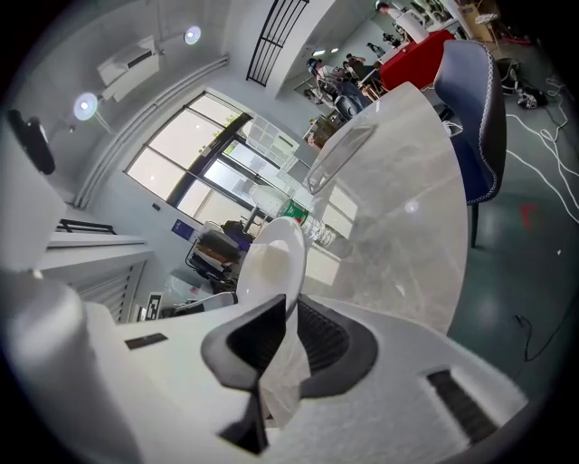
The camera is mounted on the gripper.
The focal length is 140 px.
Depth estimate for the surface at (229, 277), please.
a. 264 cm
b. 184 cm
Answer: a
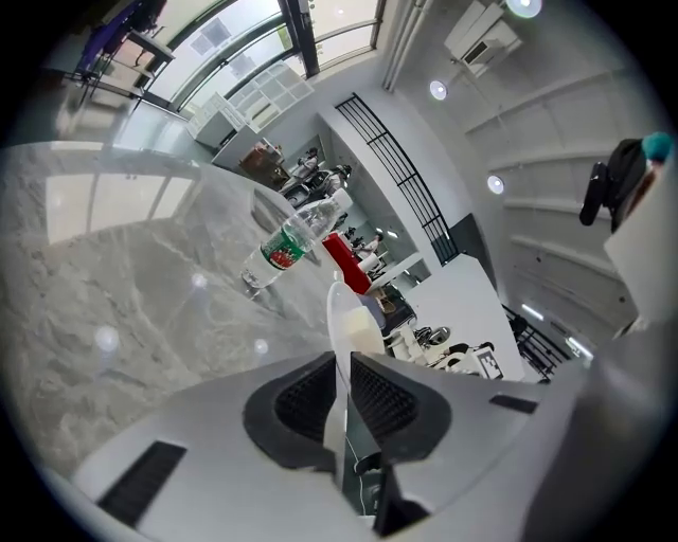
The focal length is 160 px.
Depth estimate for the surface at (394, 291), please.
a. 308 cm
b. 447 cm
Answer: b
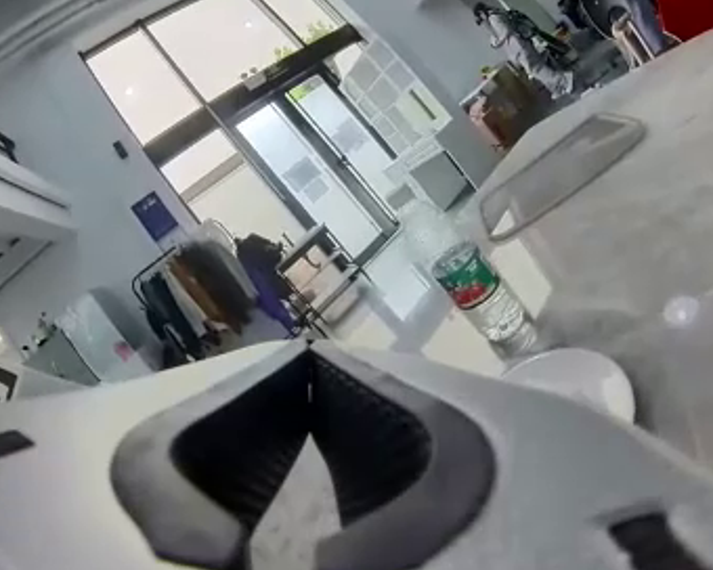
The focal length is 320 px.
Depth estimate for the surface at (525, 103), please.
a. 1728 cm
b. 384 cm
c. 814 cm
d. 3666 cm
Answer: b
